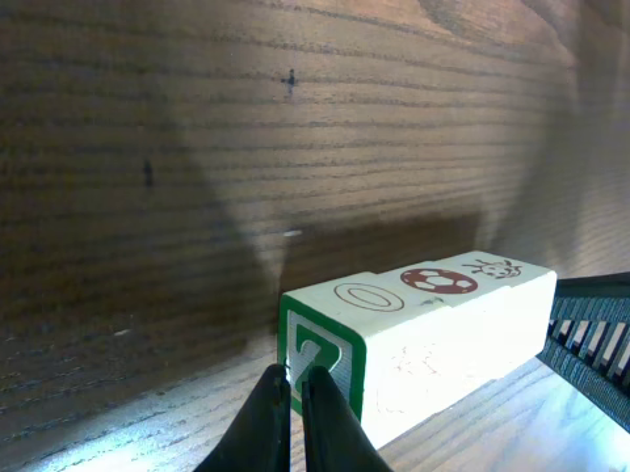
What is the distance between the camera and the spot at pixel 36,178? A rough figure will do. 7 centimetres, roughly.
How far into the scene is the spot at pixel 542,378, counting from the camera? A rough figure will do. About 25 centimetres from the camera.
How far away does the spot at pixel 603,57 sit from the point where this was shot? A rough figure will do. It's about 21 centimetres away.
What depth would a depth sensor at the camera report for the spot at pixel 221,374? A rough figure will do. Maybe 10 centimetres.
The spot at pixel 460,252 — depth? A rough figure will do. 16 centimetres, roughly.
Compute the norm of the vector from the spot at pixel 221,374 to the spot at pixel 177,308. A rough figure will do. The distance is about 2 centimetres.
